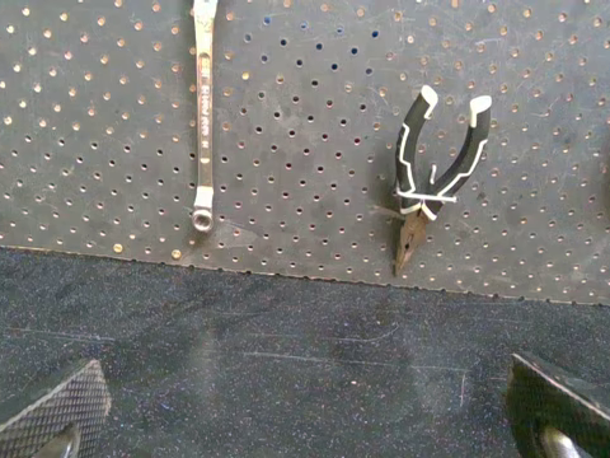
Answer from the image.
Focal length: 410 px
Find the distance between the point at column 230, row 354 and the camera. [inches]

roughly 11.5 inches

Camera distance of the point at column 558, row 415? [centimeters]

roughly 7.3 centimeters

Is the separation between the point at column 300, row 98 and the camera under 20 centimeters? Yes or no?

no

